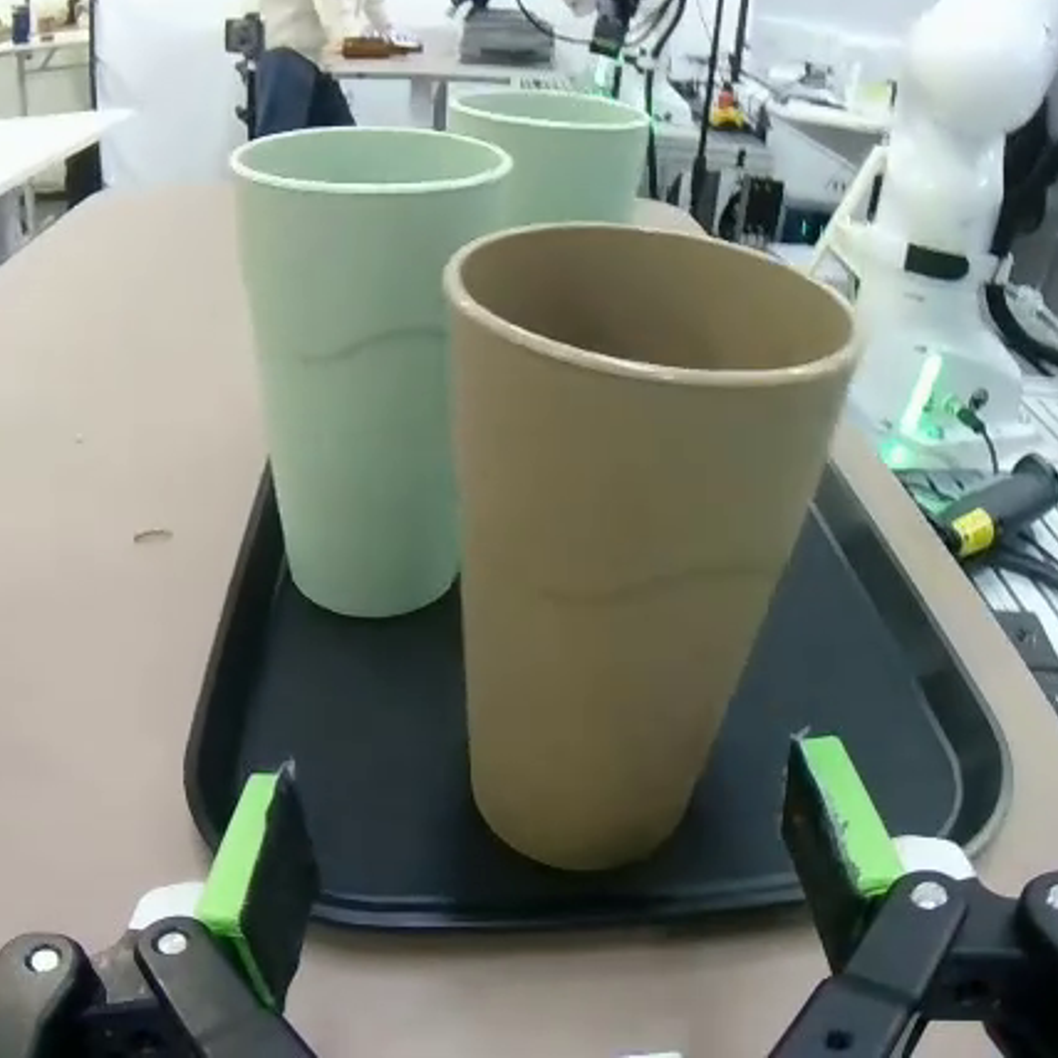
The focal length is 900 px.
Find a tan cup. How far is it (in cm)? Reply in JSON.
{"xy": [645, 541], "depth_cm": 16.7}
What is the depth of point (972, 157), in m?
0.674
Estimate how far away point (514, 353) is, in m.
0.155
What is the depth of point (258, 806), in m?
0.117
